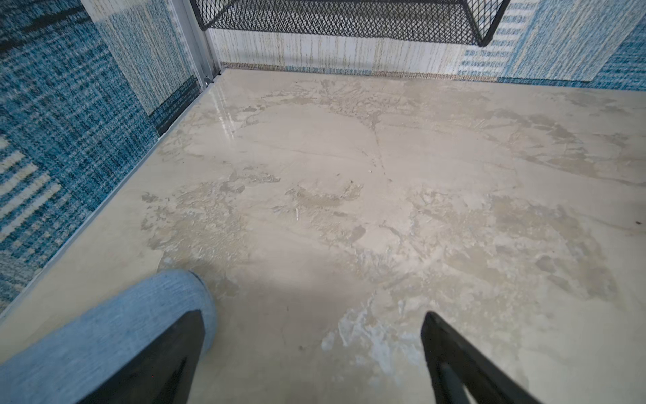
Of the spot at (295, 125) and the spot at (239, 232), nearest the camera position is the spot at (239, 232).
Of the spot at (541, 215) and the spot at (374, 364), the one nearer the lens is the spot at (374, 364).
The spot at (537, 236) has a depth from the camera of 7.3 inches.
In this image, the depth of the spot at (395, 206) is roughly 8.2 inches.
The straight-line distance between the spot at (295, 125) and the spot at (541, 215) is 10.3 inches.
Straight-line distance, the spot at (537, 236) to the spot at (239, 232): 9.8 inches.
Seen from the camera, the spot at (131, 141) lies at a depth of 12.4 inches.
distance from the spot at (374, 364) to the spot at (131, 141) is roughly 14.9 inches
